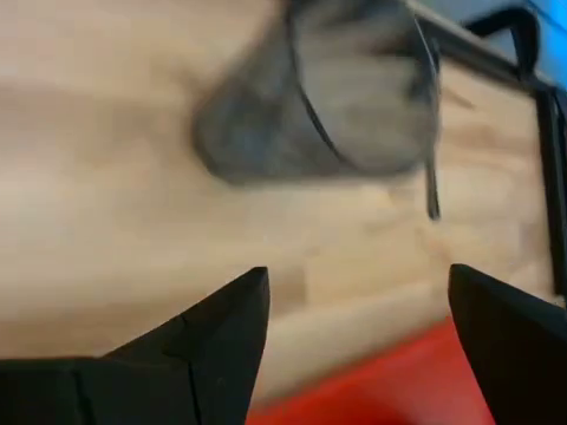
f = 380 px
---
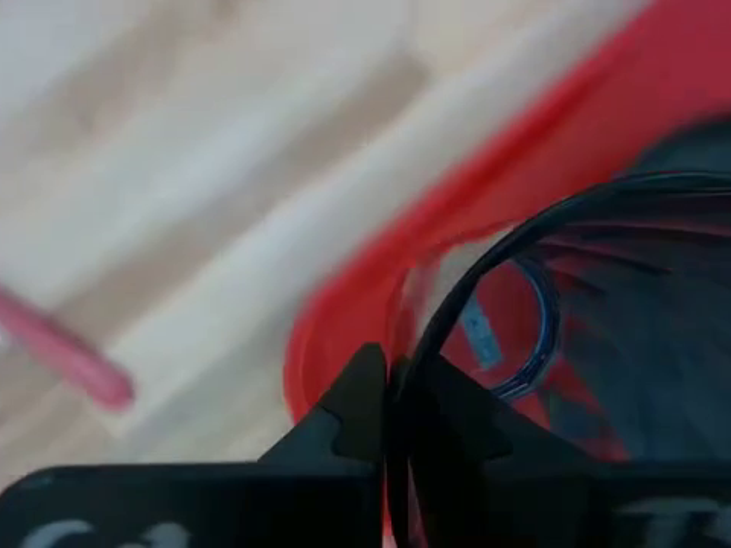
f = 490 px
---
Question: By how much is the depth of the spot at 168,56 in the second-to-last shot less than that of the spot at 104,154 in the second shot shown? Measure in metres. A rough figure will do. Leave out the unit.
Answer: 0.05

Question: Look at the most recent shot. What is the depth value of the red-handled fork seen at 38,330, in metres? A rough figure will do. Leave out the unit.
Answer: 0.26

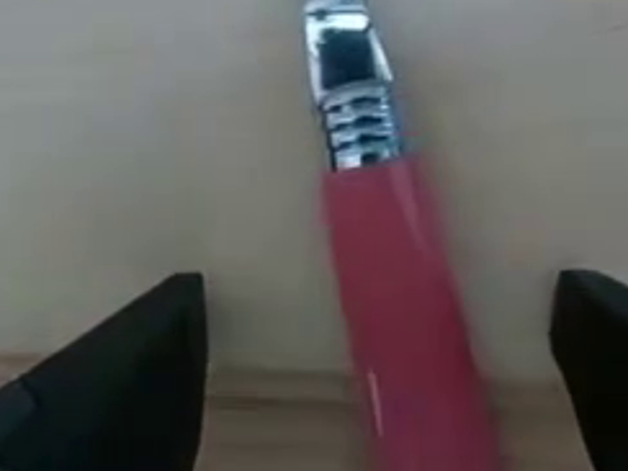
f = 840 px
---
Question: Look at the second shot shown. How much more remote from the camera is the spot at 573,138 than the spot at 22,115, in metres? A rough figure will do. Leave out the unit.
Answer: 0.05

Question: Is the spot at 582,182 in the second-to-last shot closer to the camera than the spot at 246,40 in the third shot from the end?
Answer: No.

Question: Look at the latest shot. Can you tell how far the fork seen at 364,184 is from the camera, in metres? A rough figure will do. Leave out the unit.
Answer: 0.10

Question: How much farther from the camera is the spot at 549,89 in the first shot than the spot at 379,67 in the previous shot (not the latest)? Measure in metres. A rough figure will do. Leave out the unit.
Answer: 0.25

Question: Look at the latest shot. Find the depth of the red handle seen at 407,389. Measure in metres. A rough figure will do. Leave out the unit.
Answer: 0.11

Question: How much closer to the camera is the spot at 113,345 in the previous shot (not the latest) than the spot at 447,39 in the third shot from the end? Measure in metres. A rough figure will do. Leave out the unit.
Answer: 0.11

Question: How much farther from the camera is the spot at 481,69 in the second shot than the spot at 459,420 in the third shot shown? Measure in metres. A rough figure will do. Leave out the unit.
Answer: 0.19

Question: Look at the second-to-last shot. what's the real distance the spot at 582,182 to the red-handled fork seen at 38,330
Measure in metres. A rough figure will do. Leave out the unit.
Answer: 0.32

